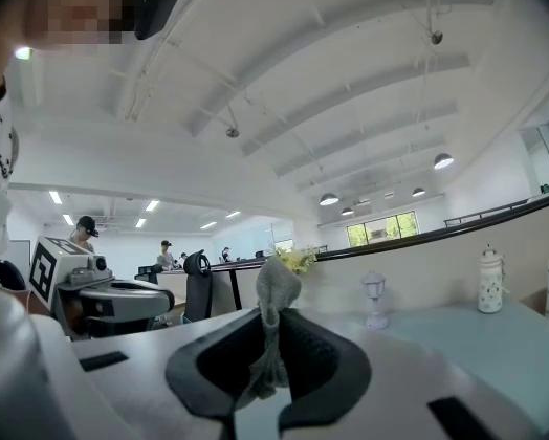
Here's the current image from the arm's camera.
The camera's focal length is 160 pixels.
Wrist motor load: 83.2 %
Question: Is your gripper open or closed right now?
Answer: Closed, on a cloth

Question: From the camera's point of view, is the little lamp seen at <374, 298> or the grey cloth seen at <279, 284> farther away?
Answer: The little lamp

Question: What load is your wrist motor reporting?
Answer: 83.2 %

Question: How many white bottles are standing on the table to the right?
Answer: Just one

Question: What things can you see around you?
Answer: I can see a grey cloth, a small lamp-shaped ornament, a white bottle, yellow flowers, an office chair, a device with a black-and-white marker, and some people in the background.

